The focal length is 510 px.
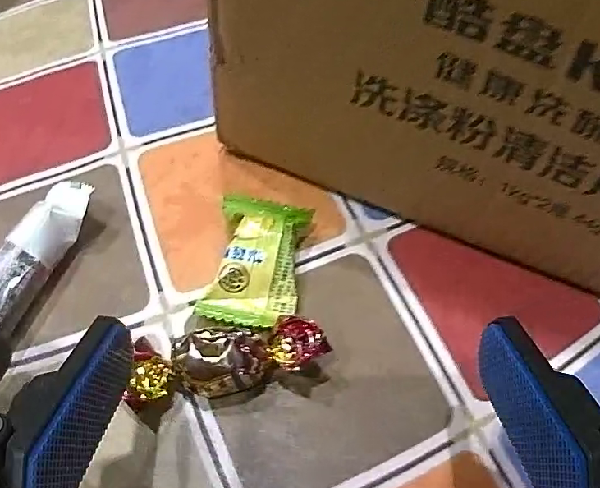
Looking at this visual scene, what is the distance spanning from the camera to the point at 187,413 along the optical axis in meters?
0.143

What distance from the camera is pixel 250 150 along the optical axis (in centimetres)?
18.6

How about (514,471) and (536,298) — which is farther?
(536,298)

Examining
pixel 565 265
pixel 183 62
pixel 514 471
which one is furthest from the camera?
pixel 183 62

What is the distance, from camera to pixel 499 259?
176mm

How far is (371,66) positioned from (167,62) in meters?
0.134

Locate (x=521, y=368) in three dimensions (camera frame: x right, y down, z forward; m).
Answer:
(0.044, 0.026, 0.094)

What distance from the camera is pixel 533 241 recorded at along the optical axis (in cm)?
15.9

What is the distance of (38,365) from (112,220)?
2.36 inches

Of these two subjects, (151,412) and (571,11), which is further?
(151,412)

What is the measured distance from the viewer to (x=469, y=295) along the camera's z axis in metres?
0.168

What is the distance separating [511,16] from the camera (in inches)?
3.95

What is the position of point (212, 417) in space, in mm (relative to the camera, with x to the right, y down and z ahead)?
(-26, 52, 143)

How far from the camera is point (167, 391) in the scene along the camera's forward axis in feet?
0.461

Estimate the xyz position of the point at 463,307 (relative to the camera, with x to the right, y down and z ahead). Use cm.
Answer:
(5.5, 2.3, 16.6)

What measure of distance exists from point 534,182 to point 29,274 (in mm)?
161

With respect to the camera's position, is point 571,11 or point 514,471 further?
point 514,471

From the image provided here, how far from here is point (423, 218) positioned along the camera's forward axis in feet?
0.574

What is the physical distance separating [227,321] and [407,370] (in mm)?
57

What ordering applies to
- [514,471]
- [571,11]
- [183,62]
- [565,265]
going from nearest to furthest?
[571,11] → [514,471] → [565,265] → [183,62]

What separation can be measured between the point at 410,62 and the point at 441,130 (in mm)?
24

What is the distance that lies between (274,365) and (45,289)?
8.4 centimetres

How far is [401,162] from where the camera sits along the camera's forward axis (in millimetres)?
157
